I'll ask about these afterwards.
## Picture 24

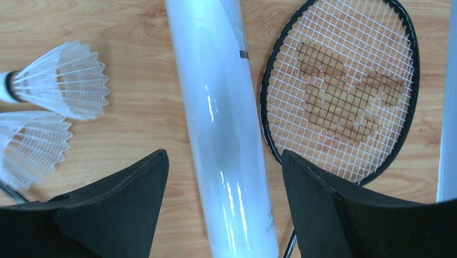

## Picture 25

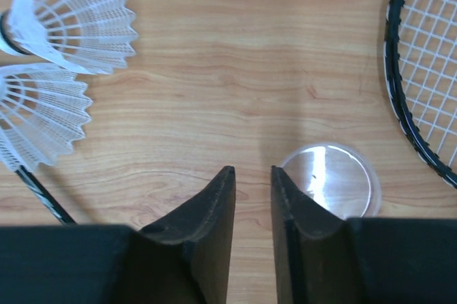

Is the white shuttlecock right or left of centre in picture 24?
Left.
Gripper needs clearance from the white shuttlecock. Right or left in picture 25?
Right.
